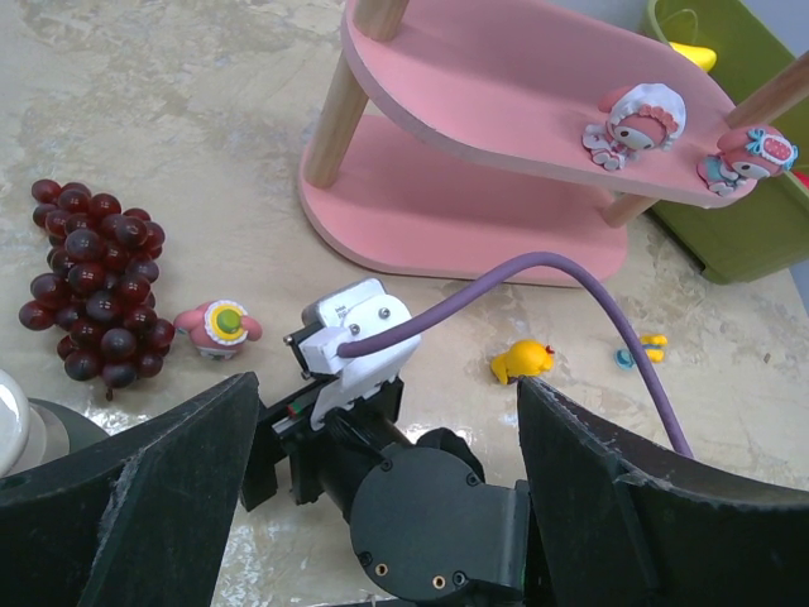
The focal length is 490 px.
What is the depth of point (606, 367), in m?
0.539
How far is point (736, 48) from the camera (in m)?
0.700
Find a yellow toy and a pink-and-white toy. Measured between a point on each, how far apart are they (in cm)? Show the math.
Yellow toy: pixel (529, 359), depth ~ 43.7 cm
Pink-and-white toy: pixel (647, 113), depth ~ 30.6 cm
Offset in the image plane ~ 17.4 cm
Depth offset = 43.7 - 30.6 = 13.1 cm
Distance = sqrt(offset in the image plane**2 + depth offset**2) = sqrt(17.4**2 + 13.1**2) = 21.8 cm
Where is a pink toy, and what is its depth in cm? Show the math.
Pixel: (220, 325)
Opposite edges: (197, 348), (239, 306)
Size in pixels = sqrt((239 - 197)**2 + (348 - 306)**2) = 59 px
Physical size ~ 4.1 cm
Depth = focal length * physical size / size in pixels = 490 * 4.1 / 59 = 34.1 cm
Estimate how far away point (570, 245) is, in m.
0.551
